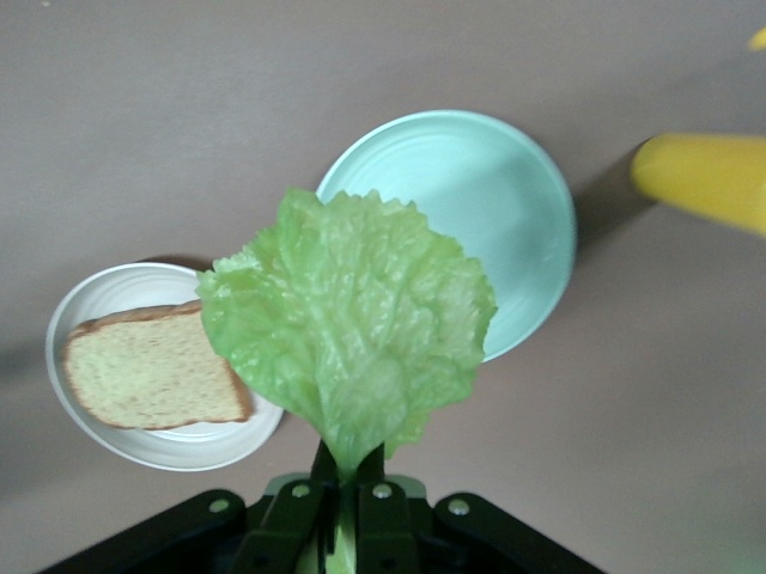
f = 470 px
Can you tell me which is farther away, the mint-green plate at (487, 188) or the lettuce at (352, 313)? mint-green plate
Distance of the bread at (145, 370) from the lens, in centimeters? 38.4
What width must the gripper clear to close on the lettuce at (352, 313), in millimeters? 80
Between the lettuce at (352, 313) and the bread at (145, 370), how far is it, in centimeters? 31.3
